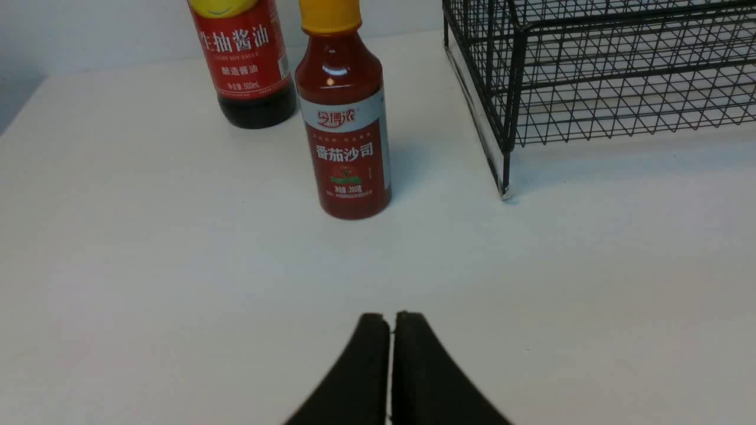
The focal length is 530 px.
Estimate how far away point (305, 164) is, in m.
0.410
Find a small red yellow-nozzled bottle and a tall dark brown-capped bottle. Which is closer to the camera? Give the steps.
Small red yellow-nozzled bottle: at (348, 147), depth ≈ 31.4 cm
Tall dark brown-capped bottle: at (247, 70), depth ≈ 41.4 cm
Comparison: 31.4 < 41.4
Closer: small red yellow-nozzled bottle
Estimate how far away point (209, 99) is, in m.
0.496
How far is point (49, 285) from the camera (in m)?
0.333
